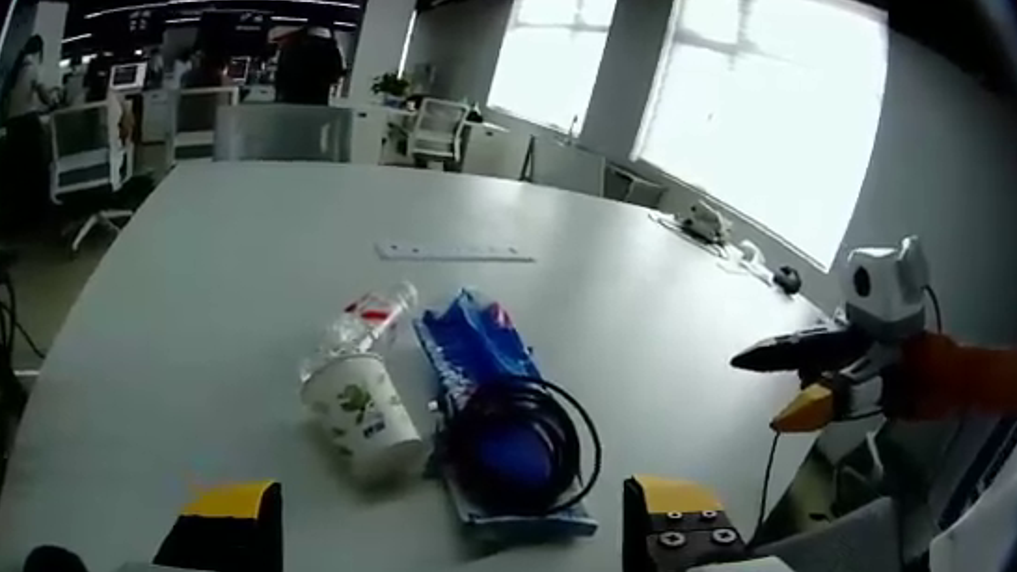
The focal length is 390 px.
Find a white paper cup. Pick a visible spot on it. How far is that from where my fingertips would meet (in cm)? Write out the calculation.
Where the fingertips would meet: at (445, 466), depth: about 12.4 cm
White paper cup: at (352, 399), depth: about 26.3 cm
Ahead = object depth - fingertip depth = 26.3 - 12.4 = 13.9 cm
Right of the fingertips: about -6.7 cm
Down from the fingertips: about 0.8 cm
Total distance = sqrt(ahead^2 + right^2 + down^2) = sqrt(13.9^2 + (-6.7)^2 + 0.8^2) = 15.5 cm
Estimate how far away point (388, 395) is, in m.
0.275
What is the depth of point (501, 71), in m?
4.091
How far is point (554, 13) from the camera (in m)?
3.208
